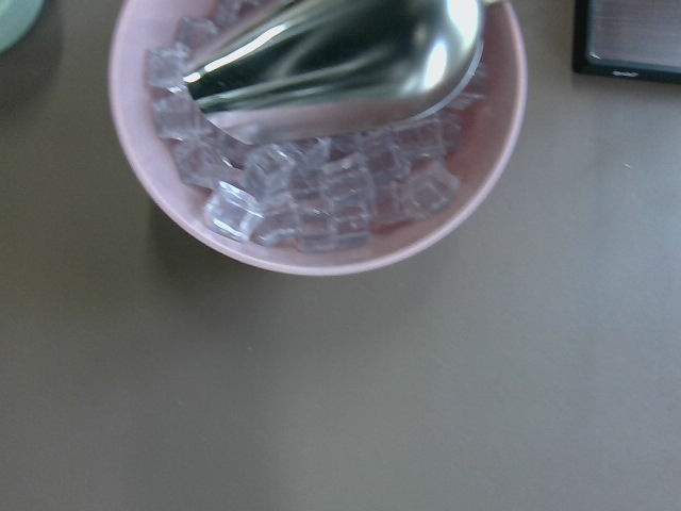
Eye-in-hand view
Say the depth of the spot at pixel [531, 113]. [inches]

15.5 inches.

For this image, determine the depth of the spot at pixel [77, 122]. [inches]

15.0 inches.

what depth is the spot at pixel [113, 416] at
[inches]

14.2 inches.

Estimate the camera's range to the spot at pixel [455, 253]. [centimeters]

37.8 centimeters.

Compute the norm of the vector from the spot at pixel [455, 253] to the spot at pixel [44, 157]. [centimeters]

32.5 centimeters.

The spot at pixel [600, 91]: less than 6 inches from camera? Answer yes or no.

No.

